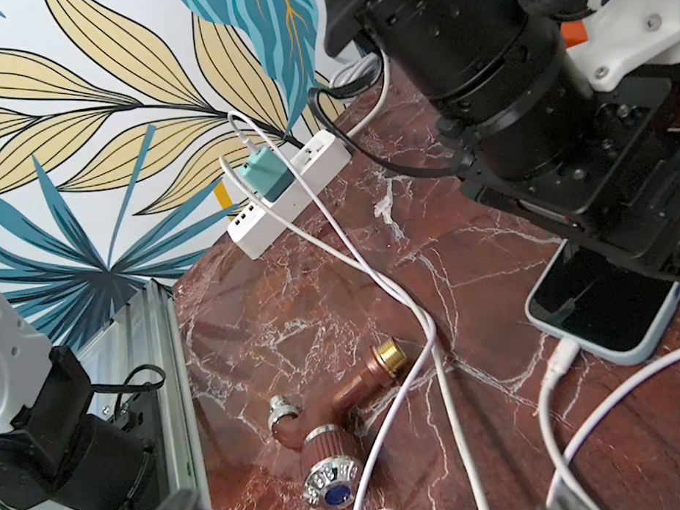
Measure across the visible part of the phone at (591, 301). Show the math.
Real span ≈ 7.2 cm
Endpoints: (538, 282), (665, 329)
Span in the image = sqrt((665 - 538)^2 + (329 - 282)^2) = 135 px
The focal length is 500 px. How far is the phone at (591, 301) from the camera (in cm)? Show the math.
Distance from the camera = focal length * real span / span in the image = 500 * 7.2 / 135 = 26.7 cm
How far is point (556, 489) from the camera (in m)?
0.240
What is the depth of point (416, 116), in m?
0.542
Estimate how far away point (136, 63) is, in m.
0.594
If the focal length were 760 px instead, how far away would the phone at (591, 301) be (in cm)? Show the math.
Distance from the camera = focal length * real span / span in the image = 760 * 7.2 / 135 = 40.5 cm
